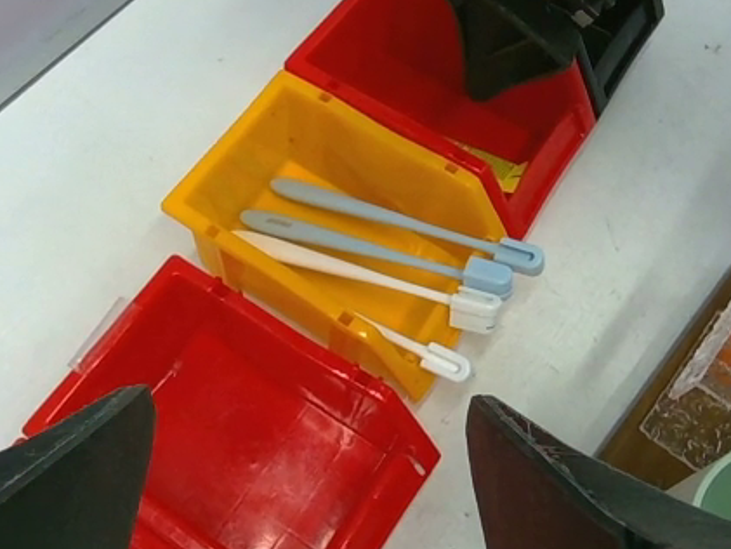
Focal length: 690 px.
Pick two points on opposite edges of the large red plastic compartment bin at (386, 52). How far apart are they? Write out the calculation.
Physical size ≈ 18.3 cm
Opposite edges: (342, 1), (567, 167)
Size in the image = sqrt((567 - 342)^2 + (167 - 1)^2) = 280 px
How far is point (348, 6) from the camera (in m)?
0.437
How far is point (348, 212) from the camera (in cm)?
44.4
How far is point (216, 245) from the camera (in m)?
0.377
